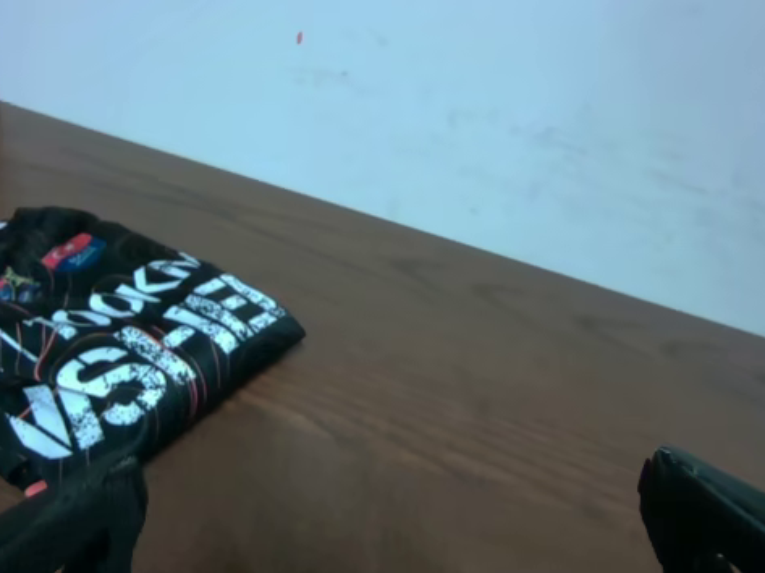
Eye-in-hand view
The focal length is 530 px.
State the lateral offset of the black jersey with respect to the gripper tips. left: 175 millimeters
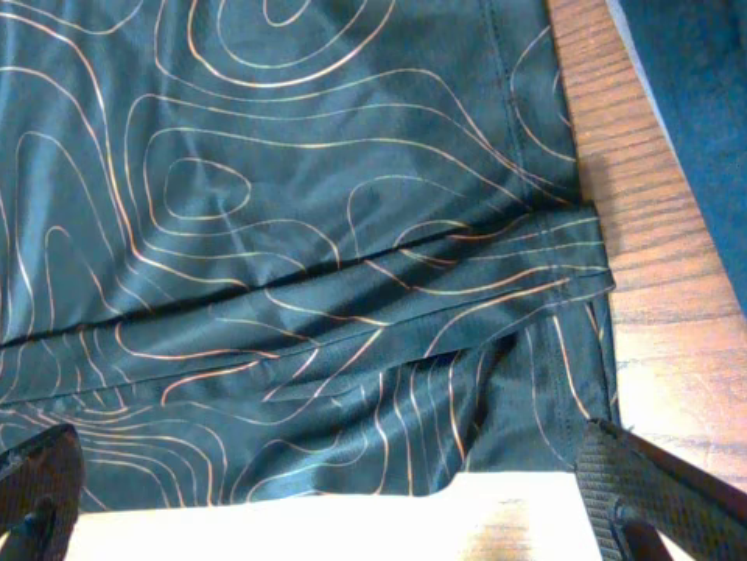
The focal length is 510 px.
State the lateral offset of the patterned cloth seen at (217, 240) with respect to the gripper tips. left: 51 millimeters
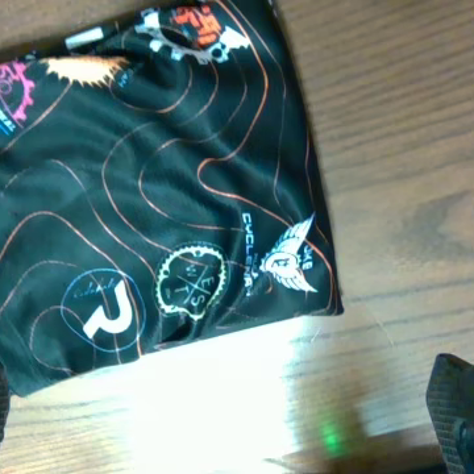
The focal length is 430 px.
State the lateral offset of the black jersey with respect to the gripper tips. left: 75 millimeters
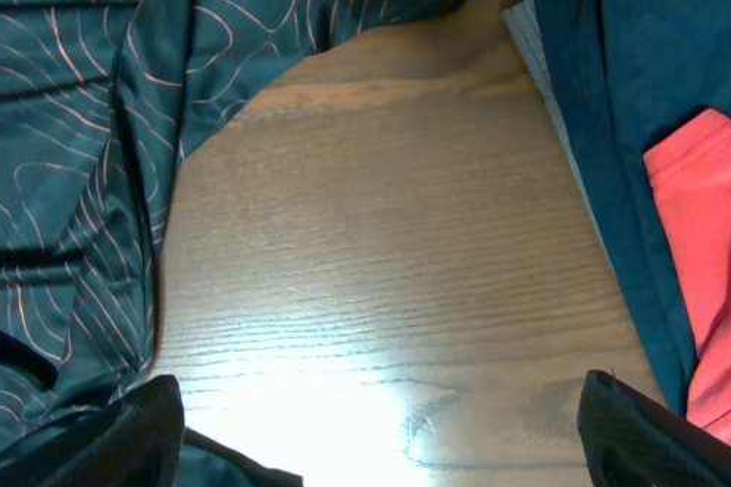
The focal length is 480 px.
State the lateral offset of the patterned cloth seen at (84, 71) with respect to the gripper tips. left: 177 millimeters
